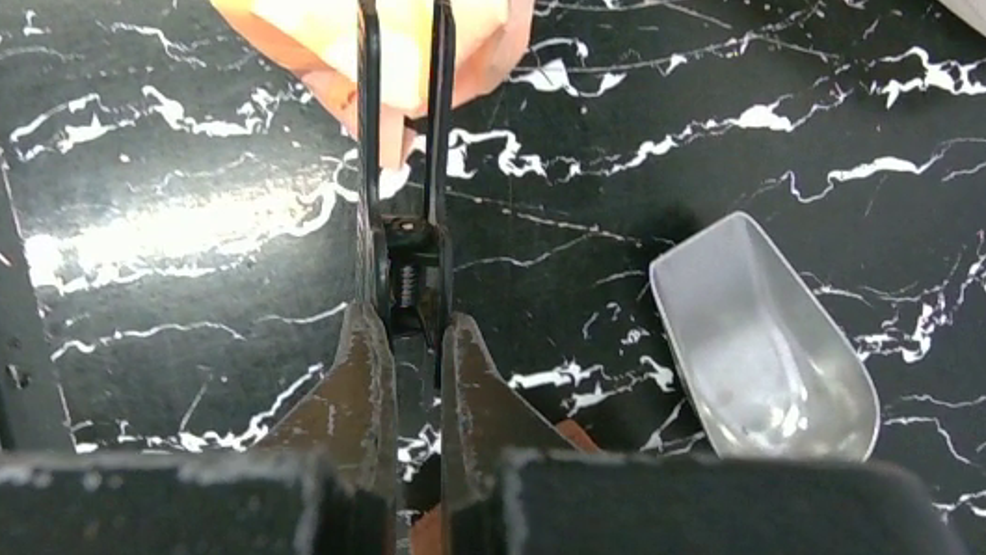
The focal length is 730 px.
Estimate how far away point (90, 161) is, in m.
0.329
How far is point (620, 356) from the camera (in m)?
0.364
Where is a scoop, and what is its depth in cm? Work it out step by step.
Pixel: (780, 388)
Opposite edges: (691, 398), (831, 317)
Apparent size = √((831 − 691)² + (398 − 317)²) = 162 px
True size ≈ 7.4 cm
Depth = focal length × true size ÷ apparent size = 730 × 7.4 ÷ 162 = 33.3 cm
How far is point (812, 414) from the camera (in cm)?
35.8
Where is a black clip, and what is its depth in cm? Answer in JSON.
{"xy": [402, 278], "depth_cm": 13.6}
